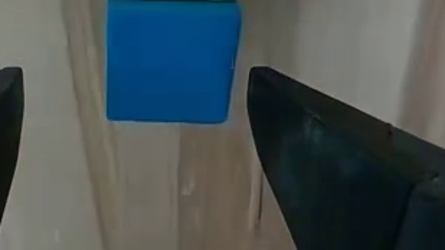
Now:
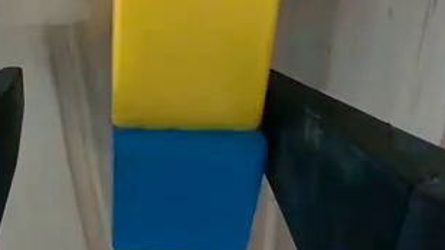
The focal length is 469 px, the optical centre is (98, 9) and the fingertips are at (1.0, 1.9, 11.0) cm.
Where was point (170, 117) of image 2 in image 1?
out of view
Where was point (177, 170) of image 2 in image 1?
[163, 35]
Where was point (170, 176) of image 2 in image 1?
[157, 40]
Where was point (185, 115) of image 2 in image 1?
out of view
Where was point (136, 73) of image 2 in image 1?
out of view
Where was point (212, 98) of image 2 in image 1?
out of view
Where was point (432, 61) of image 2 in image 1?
out of view
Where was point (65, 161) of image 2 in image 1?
[67, 63]
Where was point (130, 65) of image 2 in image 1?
out of view
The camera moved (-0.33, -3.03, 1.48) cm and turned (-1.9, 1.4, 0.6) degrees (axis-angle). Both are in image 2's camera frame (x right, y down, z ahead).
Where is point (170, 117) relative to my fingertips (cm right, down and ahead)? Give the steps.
In image 1: out of view, so can't triangulate
Depth ≈ 9.3 cm
Right of the camera = (x - centre x) · depth / focal length = (170 - 98) · 9.3 / 469 = 1.4 cm
Down from the camera = (y - centre y) · depth / focal length = (117 - 9) · 9.3 / 469 = 2.1 cm
From the fingertips = (right, down, depth) - fingertips = (1.4, 2.1, 9.3) - (1.0, 1.9, 11.0) = (0.4, 0.2, -1.7) cm
Between the fingers? yes
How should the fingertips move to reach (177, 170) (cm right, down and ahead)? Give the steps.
In image 1: (163, 35)
Lens distortion: small
Corrected for the turn = (163, 35) rotated by (1.9, -1.4, -0.6) degrees = (151, 19)
Parallax in y = 19 - 170 = -151 px
Pixels from centre = 19 - 9 = 10 px
Depth = (focal length · move down - pixels from centre · move ahead) / parallax = (469 · (-3.03) - 10 · 1.48) / (-151) = (-1421.07 - 14.8) / (-151) = -1435.87 / (-151) = 9.5 cm
Right of the camera = (x - centre x) · depth / focal length = (177 - 98) · 9.5 / 469 = 1.6 cm
Down from the camera = (y - centre y) · depth / focal length = (170 - 9) · 9.5 / 469 = 3.3 cm
From the fingertips = (right, down, depth) - fingertips = (1.6, 3.3, 9.5) - (1.0, 1.9, 11.0) = (0.6, 1.4, -1.5) cm
Between the fingers? yes
